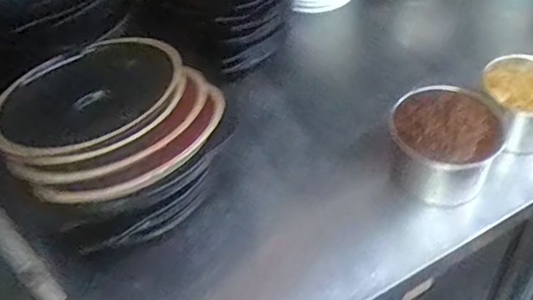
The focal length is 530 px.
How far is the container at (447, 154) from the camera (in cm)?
84.4
